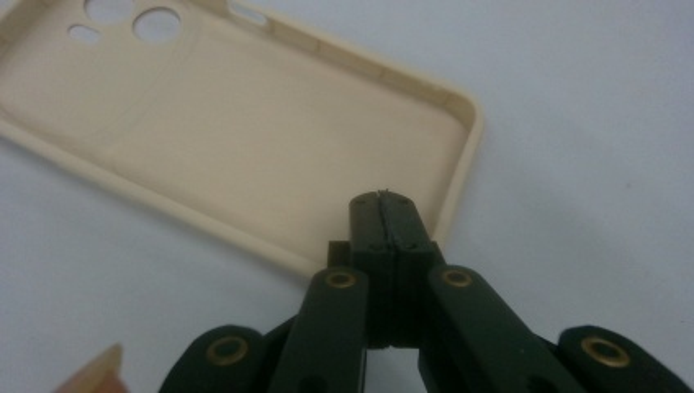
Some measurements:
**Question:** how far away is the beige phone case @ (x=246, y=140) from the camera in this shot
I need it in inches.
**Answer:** Looks like 5.1 in.

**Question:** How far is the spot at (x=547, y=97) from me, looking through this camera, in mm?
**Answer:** I'd estimate 146 mm.

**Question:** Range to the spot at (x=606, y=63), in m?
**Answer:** Approximately 0.155 m.

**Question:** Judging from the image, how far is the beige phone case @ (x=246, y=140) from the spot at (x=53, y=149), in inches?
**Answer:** That's roughly 2.6 in.

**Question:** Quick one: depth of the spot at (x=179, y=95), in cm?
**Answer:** Around 13.3 cm.

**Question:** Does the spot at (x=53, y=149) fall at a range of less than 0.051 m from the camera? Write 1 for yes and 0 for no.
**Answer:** 0

